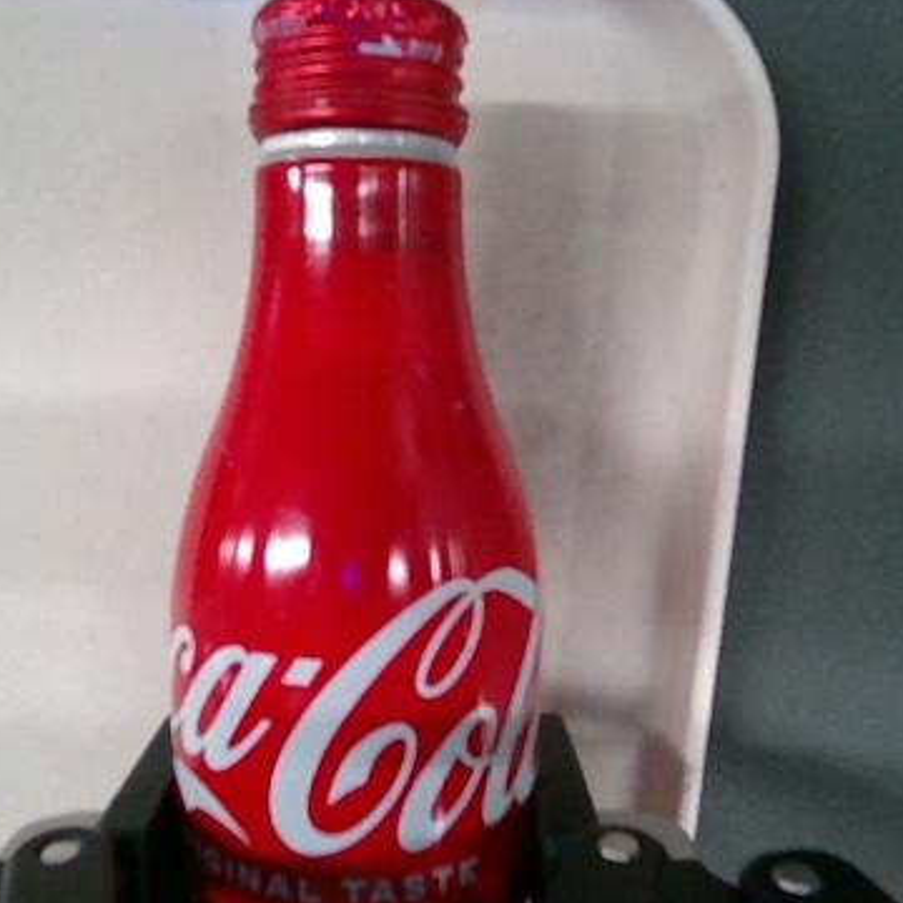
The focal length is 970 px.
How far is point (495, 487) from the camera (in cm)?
11.9
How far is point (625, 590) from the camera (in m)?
0.17
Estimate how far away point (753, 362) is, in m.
0.17
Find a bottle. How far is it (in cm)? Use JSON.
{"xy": [354, 585], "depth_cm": 11.0}
